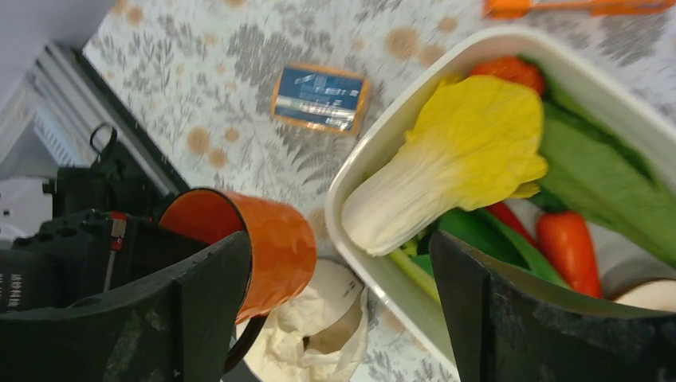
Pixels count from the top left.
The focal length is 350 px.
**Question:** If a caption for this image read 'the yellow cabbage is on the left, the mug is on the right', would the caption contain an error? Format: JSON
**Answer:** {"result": "yes"}

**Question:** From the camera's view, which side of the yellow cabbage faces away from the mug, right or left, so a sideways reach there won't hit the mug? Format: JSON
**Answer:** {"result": "right"}

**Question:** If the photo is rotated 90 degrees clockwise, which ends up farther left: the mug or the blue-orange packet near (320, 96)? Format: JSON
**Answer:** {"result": "the mug"}

